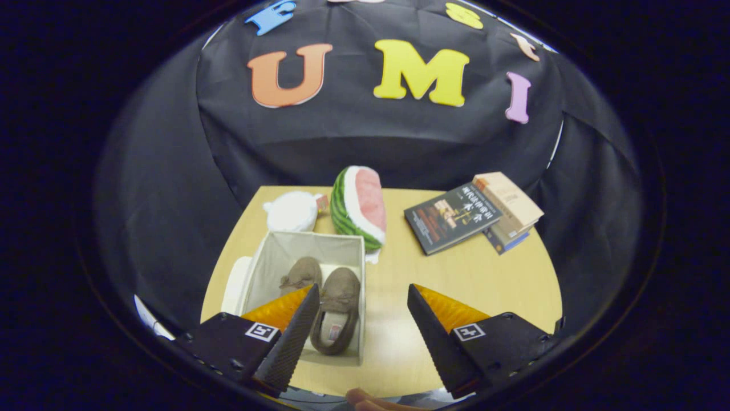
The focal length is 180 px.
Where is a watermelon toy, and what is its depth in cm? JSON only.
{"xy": [356, 201], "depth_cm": 44.0}
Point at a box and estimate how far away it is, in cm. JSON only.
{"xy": [338, 250], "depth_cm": 34.6}
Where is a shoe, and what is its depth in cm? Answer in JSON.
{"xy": [333, 330], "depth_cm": 28.5}
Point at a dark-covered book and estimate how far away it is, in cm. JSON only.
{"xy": [457, 214], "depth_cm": 48.7}
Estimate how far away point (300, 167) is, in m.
0.719
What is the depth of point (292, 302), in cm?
10.4
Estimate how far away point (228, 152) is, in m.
0.624
